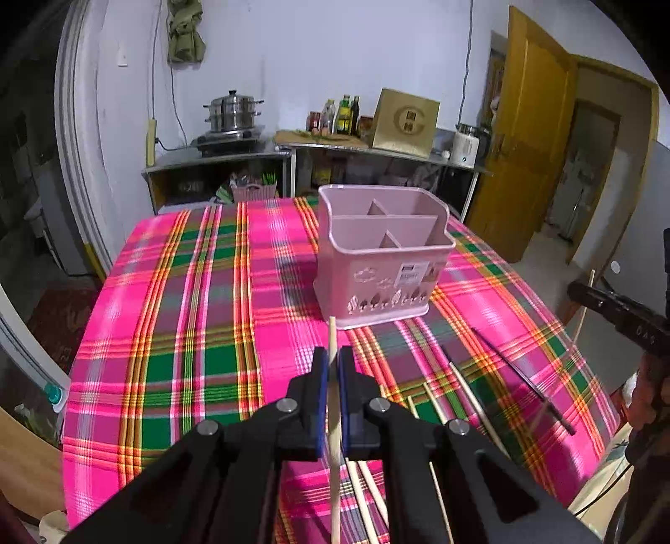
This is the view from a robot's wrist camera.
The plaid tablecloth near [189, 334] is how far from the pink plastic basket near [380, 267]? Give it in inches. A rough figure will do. 9 in.
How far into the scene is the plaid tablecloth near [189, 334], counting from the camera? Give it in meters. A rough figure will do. 0.28 m.
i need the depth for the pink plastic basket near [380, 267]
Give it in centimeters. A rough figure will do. 26 cm.
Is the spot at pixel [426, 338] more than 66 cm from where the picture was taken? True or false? False.
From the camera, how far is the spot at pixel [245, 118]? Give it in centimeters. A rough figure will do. 102 cm.
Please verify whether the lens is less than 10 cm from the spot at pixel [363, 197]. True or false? False.
